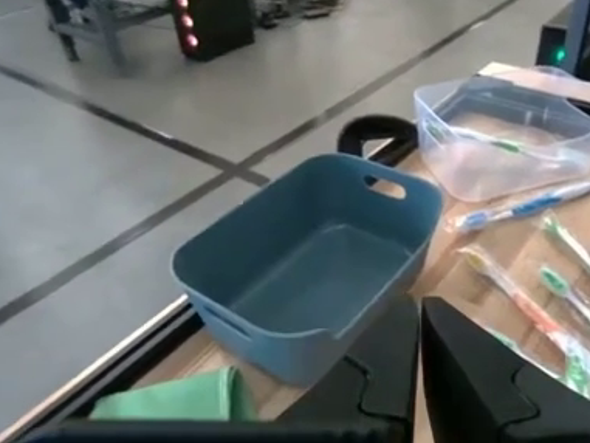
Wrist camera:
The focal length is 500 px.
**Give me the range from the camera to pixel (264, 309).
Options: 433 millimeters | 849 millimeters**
433 millimeters

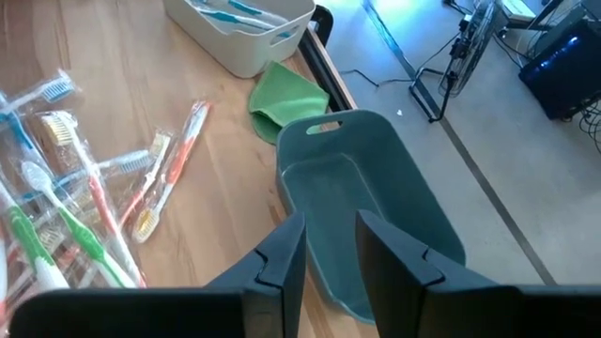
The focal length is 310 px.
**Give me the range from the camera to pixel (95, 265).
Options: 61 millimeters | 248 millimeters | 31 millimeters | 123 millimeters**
248 millimeters

